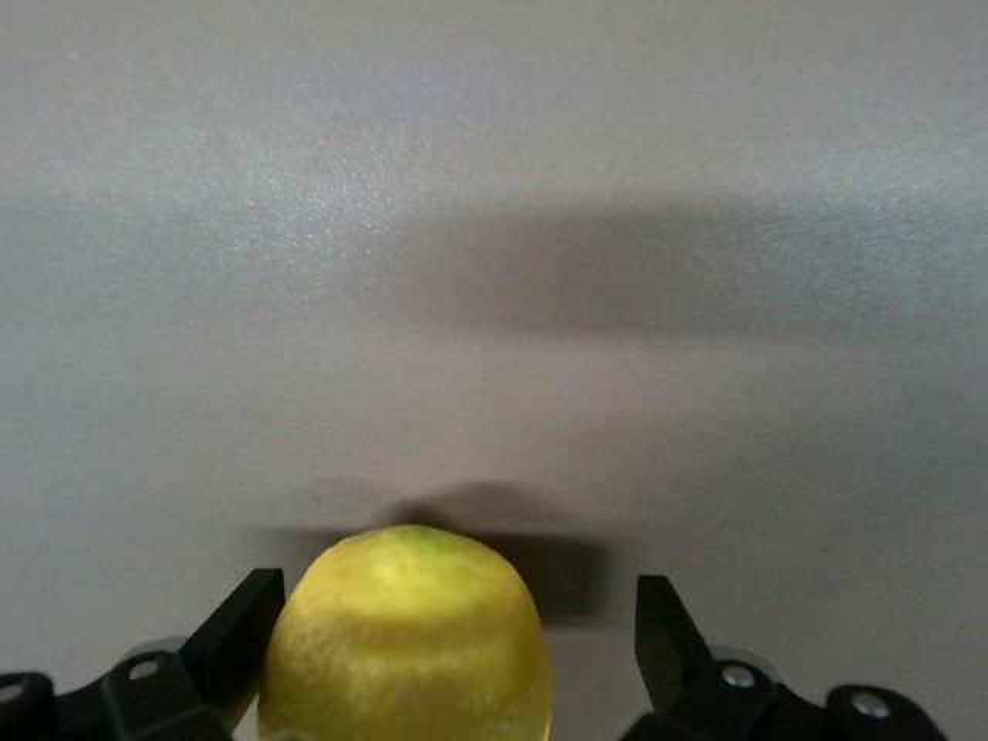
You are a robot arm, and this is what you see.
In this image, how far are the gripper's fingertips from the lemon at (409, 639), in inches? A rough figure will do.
roughly 2 inches
